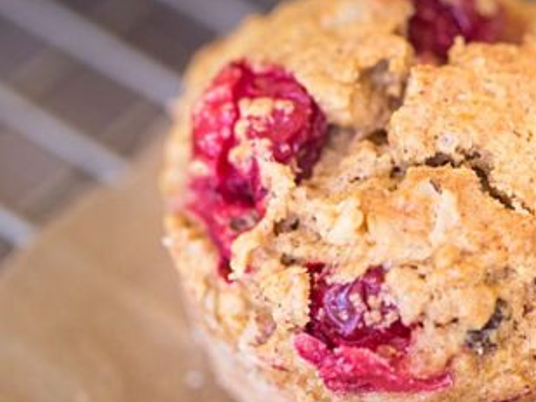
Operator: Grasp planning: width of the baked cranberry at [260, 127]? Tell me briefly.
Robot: Best guess: 1.6 cm.
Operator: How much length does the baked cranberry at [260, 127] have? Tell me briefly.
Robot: Roughly 2.5 cm at its longest.
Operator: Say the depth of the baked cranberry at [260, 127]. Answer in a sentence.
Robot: It's roughly 27.5 cm from the lens.
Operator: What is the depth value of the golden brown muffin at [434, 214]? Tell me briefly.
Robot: Estimated at 26.6 cm.
